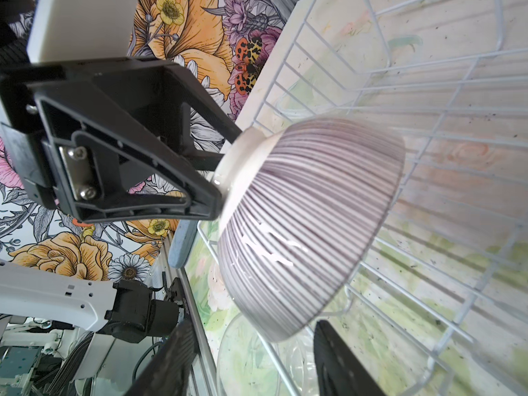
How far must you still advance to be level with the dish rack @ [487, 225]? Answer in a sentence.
In the gripper's forward direction, the gap from the tips to the dish rack @ [487, 225] measures 8.9cm.
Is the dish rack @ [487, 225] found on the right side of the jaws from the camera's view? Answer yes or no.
Yes.
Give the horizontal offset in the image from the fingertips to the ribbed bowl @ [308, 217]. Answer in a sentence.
I need to move sideways to line up with the ribbed bowl @ [308, 217], and the move is 1.9cm right.
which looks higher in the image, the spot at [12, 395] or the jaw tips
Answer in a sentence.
In the image, the jaw tips appear higher than the spot at [12, 395].
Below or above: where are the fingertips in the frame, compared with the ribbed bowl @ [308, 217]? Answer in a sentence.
The fingertips appear below the ribbed bowl @ [308, 217] in the frame.
